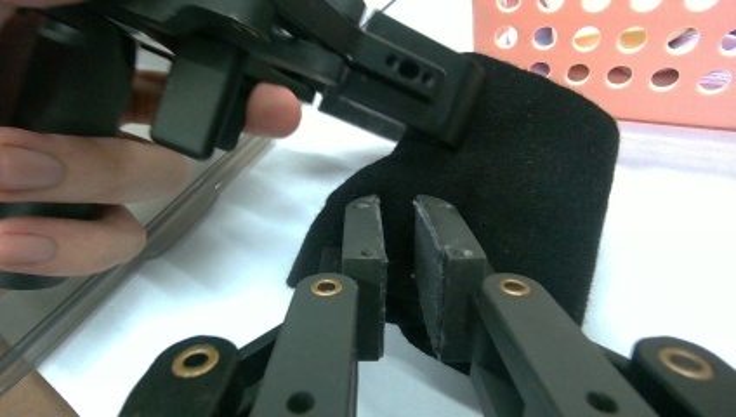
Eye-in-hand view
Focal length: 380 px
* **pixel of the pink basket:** column 606, row 52
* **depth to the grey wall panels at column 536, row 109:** not visible
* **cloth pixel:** column 538, row 174
